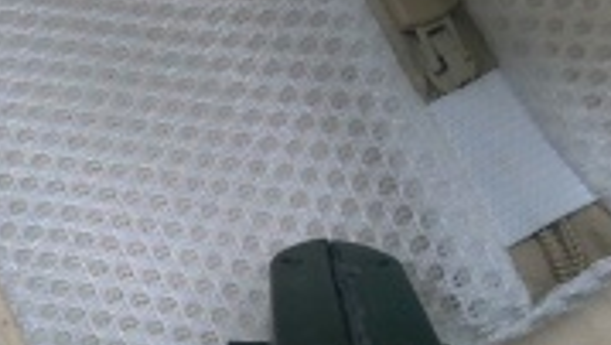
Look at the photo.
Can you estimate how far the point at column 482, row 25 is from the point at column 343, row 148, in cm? About 3.0 centimetres apart.
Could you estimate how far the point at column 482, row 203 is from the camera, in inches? Roughly 4.5 inches.
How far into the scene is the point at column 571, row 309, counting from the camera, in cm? The point at column 571, row 309 sits about 11.2 centimetres away.
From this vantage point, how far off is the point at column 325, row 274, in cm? Somewhere near 8.3 centimetres.
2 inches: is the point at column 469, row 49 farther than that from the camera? Yes
